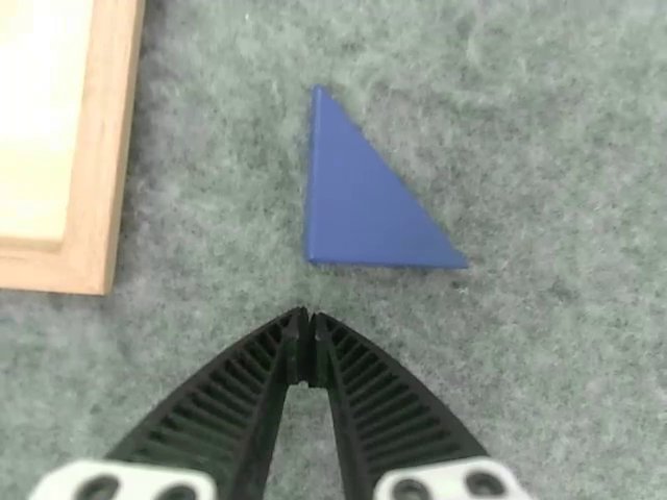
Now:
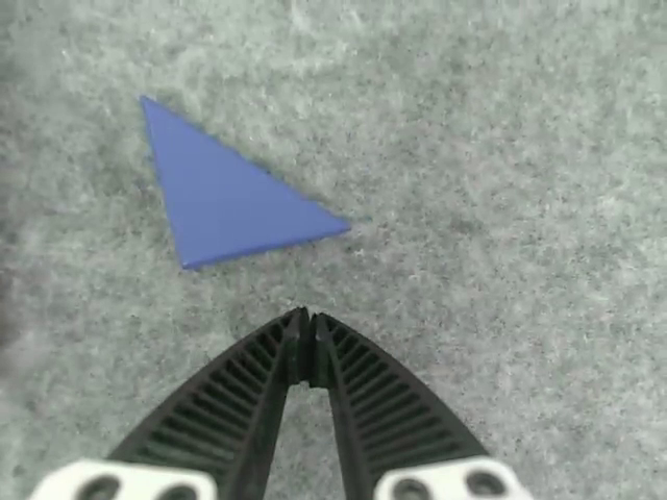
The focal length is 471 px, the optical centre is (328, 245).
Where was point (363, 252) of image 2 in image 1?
[467, 291]
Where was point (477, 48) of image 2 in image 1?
[621, 128]
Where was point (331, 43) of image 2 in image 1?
[495, 84]
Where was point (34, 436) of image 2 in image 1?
[119, 381]
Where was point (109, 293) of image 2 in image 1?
[226, 262]
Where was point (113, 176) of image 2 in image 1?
[260, 151]
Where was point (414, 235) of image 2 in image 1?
[516, 288]
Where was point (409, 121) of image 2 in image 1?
[541, 178]
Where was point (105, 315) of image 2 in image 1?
[217, 282]
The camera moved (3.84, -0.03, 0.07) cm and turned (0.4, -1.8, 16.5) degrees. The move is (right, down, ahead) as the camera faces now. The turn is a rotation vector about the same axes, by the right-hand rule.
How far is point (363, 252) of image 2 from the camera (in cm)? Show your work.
In image 1: (467, 291)
Lens distortion: small
Without the rotation = (467, 291) rotated by (-0.4, 1.8, -16.5) degrees = (491, 251)
Disparity in x = 491 - 363 = 128 px
Pixels from centre = 491 - 328 = 163 px
Depth = (focal length · move right - pixels from centre · move ahead) / disparity = (471 · 3.84 - 163 · 0.07) / 128 = (1808.64 - 11.41) / 128 = 1797.23 / 128 = 14.0 cm
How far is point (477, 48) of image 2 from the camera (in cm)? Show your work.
In image 1: (621, 128)
Lens distortion: small
Without the rotation = (621, 128) rotated by (-0.4, 1.8, -16.5) degrees = (595, 47)
Disparity in x = 595 - 477 = 118 px
Pixels from centre = 595 - 328 = 267 px
Depth = (focal length · move right - pixels from centre · move ahead) / disparity = (471 · 3.84 - 267 · 0.07) / 118 = (1808.64 - 18.69) / 118 = 1789.95 / 118 = 15.2 cm
